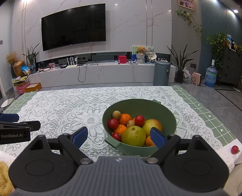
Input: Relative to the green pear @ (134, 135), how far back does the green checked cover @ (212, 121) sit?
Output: 11.0 cm
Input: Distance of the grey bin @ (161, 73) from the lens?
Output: 158.6 cm
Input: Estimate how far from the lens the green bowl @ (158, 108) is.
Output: 34.7 cm
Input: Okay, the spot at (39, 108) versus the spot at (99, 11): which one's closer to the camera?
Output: the spot at (39, 108)
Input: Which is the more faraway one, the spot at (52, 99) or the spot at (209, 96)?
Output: the spot at (209, 96)
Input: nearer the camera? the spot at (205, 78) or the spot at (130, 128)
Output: the spot at (130, 128)
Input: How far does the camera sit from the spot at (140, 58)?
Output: 183.4 cm
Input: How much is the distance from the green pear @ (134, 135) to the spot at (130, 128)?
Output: 2.3 cm
